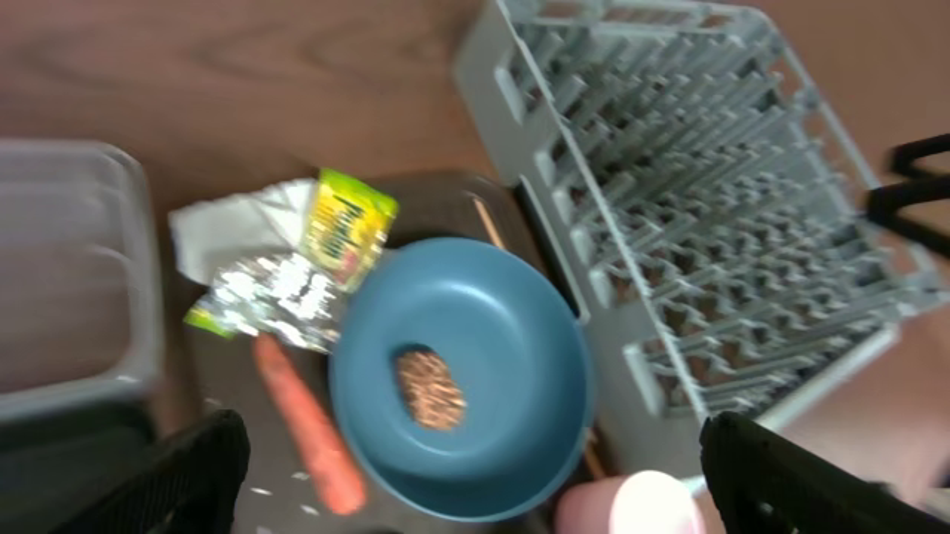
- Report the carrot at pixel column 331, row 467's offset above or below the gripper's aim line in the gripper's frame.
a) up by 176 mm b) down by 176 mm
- b)
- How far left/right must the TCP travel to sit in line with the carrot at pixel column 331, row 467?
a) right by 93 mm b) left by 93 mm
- b)
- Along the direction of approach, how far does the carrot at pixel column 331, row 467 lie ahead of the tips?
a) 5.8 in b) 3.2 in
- a)
